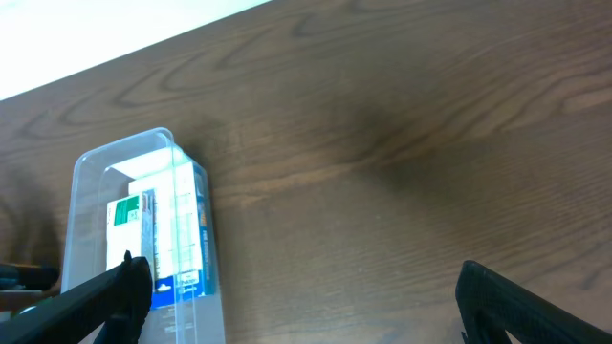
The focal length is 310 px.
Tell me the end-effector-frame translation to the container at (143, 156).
210 millimetres to the left, 79 millimetres down and 301 millimetres forward
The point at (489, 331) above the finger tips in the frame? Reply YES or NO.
NO
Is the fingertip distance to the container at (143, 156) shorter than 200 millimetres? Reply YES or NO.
NO
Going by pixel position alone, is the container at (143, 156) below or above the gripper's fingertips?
above
